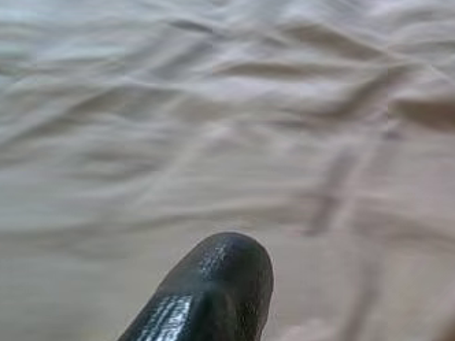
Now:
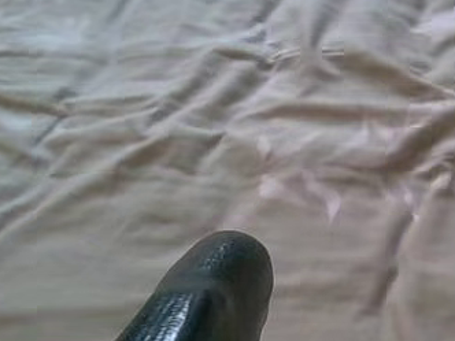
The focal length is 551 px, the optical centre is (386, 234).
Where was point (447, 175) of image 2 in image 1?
[392, 120]
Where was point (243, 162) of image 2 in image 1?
[196, 111]
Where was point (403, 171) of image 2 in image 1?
[350, 117]
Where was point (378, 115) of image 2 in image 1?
[328, 74]
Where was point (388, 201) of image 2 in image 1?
[334, 141]
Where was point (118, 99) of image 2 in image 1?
[75, 60]
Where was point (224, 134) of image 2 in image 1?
[177, 89]
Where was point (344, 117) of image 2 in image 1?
[296, 75]
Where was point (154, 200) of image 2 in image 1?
[103, 141]
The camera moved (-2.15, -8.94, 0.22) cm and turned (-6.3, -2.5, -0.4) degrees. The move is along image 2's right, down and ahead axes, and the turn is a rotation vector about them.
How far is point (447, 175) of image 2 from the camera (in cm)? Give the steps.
Same point in image 1: (392, 120)
Lens distortion: small
Without the rotation = (392, 120) rotated by (6.3, 2.5, 0.4) degrees = (418, 55)
Disparity in y = 55 - 175 = -120 px
Pixels from centre = 55 - 234 = -179 px
Depth = (focal length × move down - pixels from centre × move ahead) / disparity = (551 × (-8.94) - (-179) × 0.22) / (-120) = (-4925.94 - (-39.38)) / (-120) = -4886.56 / (-120) = 40.7 cm
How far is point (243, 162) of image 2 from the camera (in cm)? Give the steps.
Same point in image 1: (196, 111)
Lens distortion: small
Without the rotation = (196, 111) rotated by (6.3, 2.5, 0.4) degrees = (218, 46)
Disparity in y = 46 - 162 = -116 px
Pixels from centre = 46 - 234 = -188 px
Depth = (focal length × move down - pixels from centre × move ahead) / disparity = (551 × (-8.94) - (-188) × 0.22) / (-116) = (-4925.94 - (-41.36)) / (-116) = -4884.58 / (-116) = 42.1 cm
